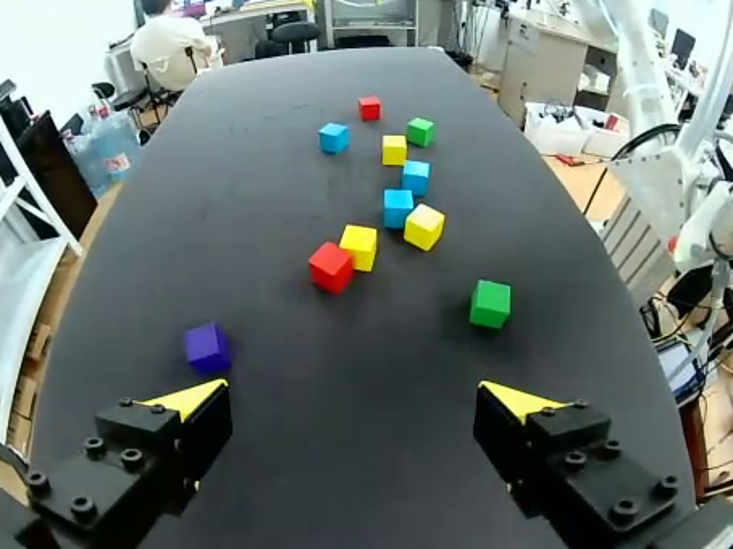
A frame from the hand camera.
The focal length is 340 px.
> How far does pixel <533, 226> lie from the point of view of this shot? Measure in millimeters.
375
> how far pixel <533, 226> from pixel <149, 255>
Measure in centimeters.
46.5
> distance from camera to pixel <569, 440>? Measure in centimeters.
6.4
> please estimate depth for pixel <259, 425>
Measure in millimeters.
242
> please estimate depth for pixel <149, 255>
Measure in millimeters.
349
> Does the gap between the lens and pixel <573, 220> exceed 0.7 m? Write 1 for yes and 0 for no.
0
